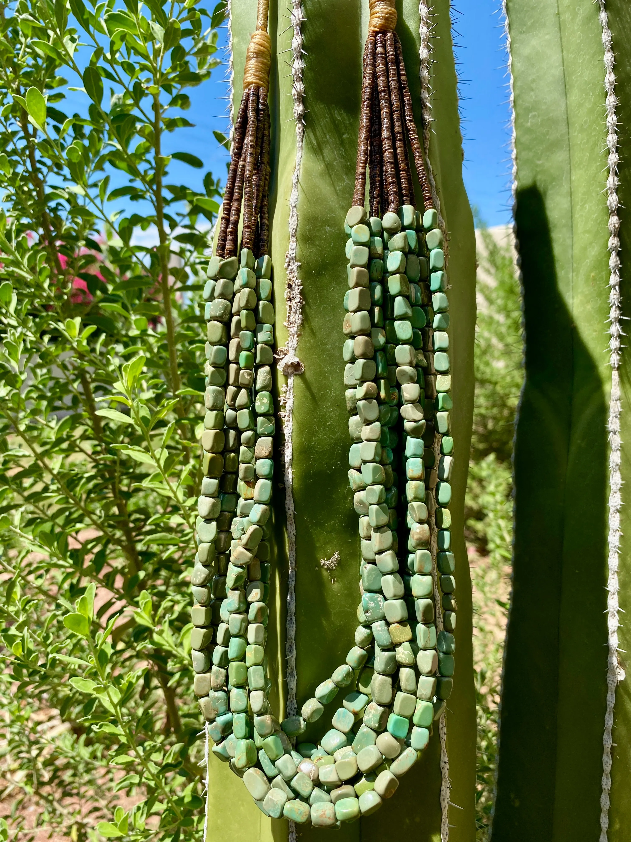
Between the tan thread wrapping located at 257,61 and the brown bead strand located at 386,126, the bigger item is the brown bead strand.
